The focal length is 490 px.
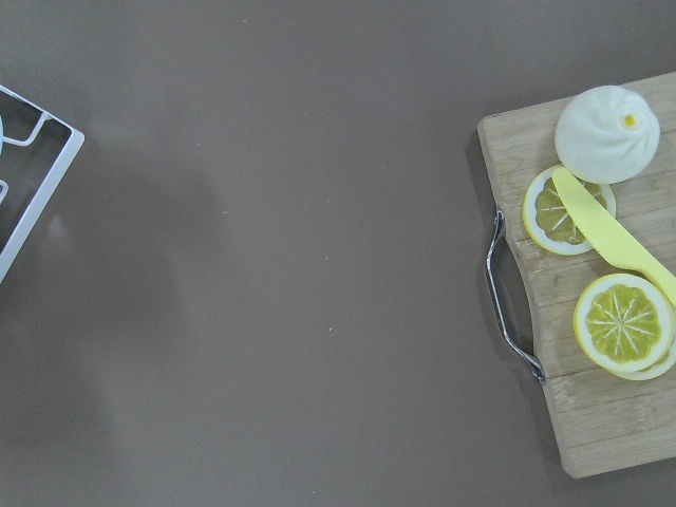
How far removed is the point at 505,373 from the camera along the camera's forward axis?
32.7 cm

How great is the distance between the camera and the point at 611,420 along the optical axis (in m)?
0.307

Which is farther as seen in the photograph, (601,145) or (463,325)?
(463,325)

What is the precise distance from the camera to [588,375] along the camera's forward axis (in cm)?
30.8

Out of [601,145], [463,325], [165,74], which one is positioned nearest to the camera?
[601,145]

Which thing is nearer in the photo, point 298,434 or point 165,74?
point 298,434

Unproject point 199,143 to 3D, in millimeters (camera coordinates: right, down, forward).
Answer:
(-99, -81, 349)

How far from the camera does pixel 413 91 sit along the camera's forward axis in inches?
13.50

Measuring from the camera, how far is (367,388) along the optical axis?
332 millimetres

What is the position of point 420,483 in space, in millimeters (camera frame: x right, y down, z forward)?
(55, 150, 325)

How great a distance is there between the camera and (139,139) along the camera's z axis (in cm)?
35.2

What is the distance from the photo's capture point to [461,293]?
0.332 m

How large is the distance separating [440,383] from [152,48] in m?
0.313

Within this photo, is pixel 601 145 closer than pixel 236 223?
Yes

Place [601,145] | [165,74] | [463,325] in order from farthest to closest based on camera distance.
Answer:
[165,74] → [463,325] → [601,145]

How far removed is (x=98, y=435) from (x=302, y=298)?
0.170 m

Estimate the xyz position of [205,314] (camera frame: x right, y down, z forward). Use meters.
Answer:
(-0.092, 0.040, 0.341)

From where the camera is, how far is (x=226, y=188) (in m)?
0.346

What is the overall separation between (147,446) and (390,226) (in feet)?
0.738

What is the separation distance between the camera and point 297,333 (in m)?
0.337

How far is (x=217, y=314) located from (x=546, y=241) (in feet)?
0.734

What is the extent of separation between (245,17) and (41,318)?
0.259m

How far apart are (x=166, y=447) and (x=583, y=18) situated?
16.27 inches
